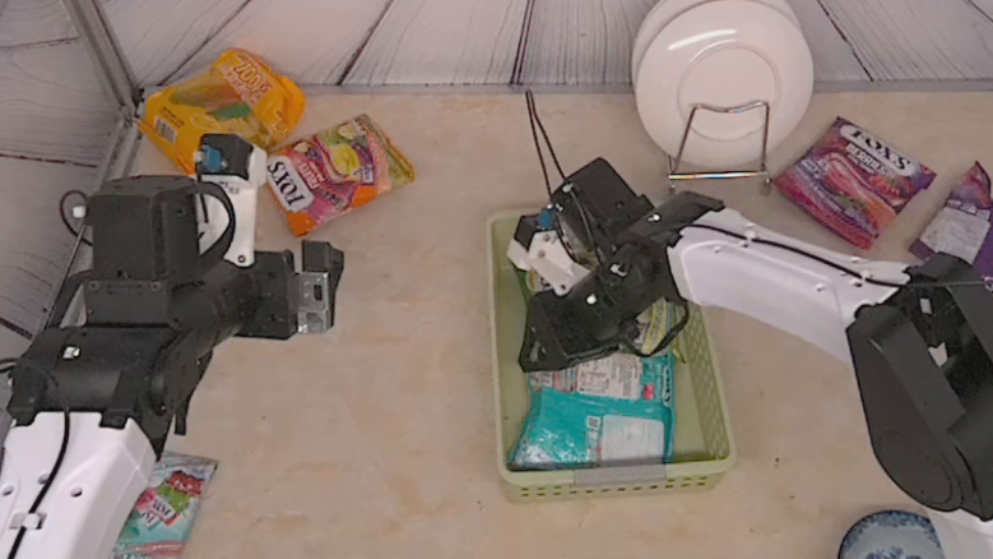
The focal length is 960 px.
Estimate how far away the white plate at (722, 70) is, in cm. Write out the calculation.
Physical span ≈ 19.9 cm
Edge pixels: (632, 70), (813, 70)
Apparent span = 813 − 632 = 181 px
Distance = focal length × physical span ÷ apparent span = 960 × 19.9 ÷ 181 = 105.5 cm
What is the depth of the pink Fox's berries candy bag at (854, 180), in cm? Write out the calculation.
Physical span ≈ 12.6 cm
Edge pixels: (811, 145), (897, 216)
Apparent span = √((897 − 811)² + (216 − 145)²) = 112 px
Distance = focal length × physical span ÷ apparent span = 960 × 12.6 ÷ 112 = 108.0 cm
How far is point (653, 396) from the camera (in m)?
0.934
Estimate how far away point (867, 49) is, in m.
1.231
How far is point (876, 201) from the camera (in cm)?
110.0
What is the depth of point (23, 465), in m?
0.482
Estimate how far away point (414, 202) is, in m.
1.129
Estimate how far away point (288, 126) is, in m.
1.174
